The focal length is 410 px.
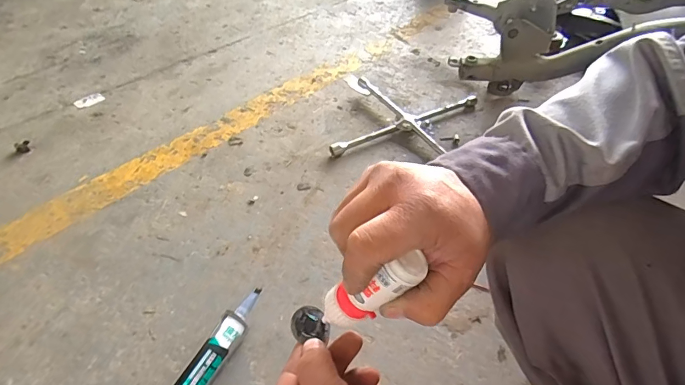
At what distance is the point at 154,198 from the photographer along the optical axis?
905mm

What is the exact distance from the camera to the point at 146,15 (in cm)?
160.3

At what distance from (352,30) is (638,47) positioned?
126.7cm

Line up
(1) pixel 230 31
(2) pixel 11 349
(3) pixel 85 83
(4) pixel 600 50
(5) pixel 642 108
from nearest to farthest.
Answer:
(5) pixel 642 108, (2) pixel 11 349, (4) pixel 600 50, (3) pixel 85 83, (1) pixel 230 31

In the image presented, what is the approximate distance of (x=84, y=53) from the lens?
4.645 ft

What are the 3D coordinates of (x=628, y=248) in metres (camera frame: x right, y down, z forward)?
(0.200, 0.039, 0.293)

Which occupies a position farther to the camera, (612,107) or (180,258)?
(180,258)

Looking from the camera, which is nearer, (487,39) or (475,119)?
(475,119)

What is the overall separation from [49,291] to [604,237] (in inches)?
34.10

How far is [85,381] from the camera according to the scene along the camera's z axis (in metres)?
0.632

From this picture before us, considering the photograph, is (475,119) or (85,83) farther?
(85,83)

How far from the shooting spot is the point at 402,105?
1120 millimetres

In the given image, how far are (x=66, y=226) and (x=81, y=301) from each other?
210mm

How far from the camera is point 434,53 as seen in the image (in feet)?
4.356

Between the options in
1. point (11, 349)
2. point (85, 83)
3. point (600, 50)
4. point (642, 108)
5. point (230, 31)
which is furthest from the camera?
point (230, 31)

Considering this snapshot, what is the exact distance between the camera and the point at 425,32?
1.419 metres

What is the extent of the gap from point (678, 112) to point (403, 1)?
1509 mm

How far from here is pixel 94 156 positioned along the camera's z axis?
1.017 metres

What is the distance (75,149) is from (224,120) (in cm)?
38.2

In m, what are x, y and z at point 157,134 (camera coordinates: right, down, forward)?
(-0.489, -0.153, 1.073)

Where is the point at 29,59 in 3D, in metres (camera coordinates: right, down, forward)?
(-1.088, -0.463, 1.396)

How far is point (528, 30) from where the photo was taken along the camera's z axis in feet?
3.150

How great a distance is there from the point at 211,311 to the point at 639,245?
2.066ft
